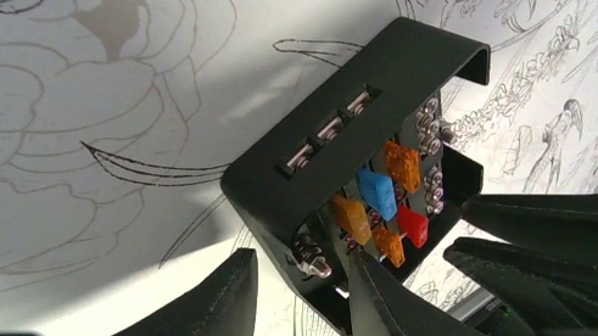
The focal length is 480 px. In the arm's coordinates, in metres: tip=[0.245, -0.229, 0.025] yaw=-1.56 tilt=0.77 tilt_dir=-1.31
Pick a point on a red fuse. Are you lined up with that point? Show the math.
Red fuse: pixel (413, 224)
Where the gripper would land if lowered straight down: (287, 258)
Error right in the picture: about 0.048 m
Error up in the picture: about -0.007 m, ignoring height (the point only appears above the landing spot because of the viewpoint)
Picture right, in the arm's axes = (cos(yaw), sin(yaw)) = (cos(-1.56), sin(-1.56)) = (0.011, -1.000)
Picture up, in the arm's axes = (-sin(yaw), cos(yaw)) = (1.000, 0.011)
Move = error right * picture right + error up * picture up = 0.048 * (0.011, -1.000) + (-0.007) * (1.000, 0.011) = (-0.006, -0.048) m
New position = tip + move = (0.245, -0.229) + (-0.006, -0.048) = (0.239, -0.277) m
Length of the move = sqrt((-0.006)^2 + (-0.048)^2) = 0.048 m
Lined up (within 0.02 m)? 0.048 >= 0.02, so no
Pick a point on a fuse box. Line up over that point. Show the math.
Fuse box: pixel (329, 168)
Where the gripper would land if lowered straight down: (287, 258)
Error right in the picture: about 0.009 m
Error up in the picture: about 0.035 m
Picture right, in the arm's axes = (cos(yaw), sin(yaw)) = (cos(-1.56), sin(-1.56)) = (0.011, -1.000)
Picture up, in the arm's axes = (-sin(yaw), cos(yaw)) = (1.000, 0.011)
Move = error right * picture right + error up * picture up = 0.009 * (0.011, -1.000) + 0.035 * (1.000, 0.011) = (0.035, -0.009) m
New position = tip + move = (0.245, -0.229) + (0.035, -0.009) = (0.280, -0.238) m
Length of the move = sqrt(0.035^2 + (-0.009)^2) = 0.036 m
Lined up already (within 0.02 m)? 0.036 >= 0.02, so no
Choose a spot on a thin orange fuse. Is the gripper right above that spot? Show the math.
Thin orange fuse: pixel (402, 160)
Where the gripper would land if lowered straight down: (287, 258)
Error right in the picture: about 0.038 m
Error up in the picture: about 0.026 m
Picture right, in the arm's axes = (cos(yaw), sin(yaw)) = (cos(-1.56), sin(-1.56)) = (0.011, -1.000)
Picture up, in the arm's axes = (-sin(yaw), cos(yaw)) = (1.000, 0.011)
Move = error right * picture right + error up * picture up = 0.038 * (0.011, -1.000) + 0.026 * (1.000, 0.011) = (0.026, -0.038) m
New position = tip + move = (0.245, -0.229) + (0.026, -0.038) = (0.271, -0.267) m
Length of the move = sqrt(0.026^2 + (-0.038)^2) = 0.046 m
Lined up (within 0.02 m)? 0.046 >= 0.02, so no
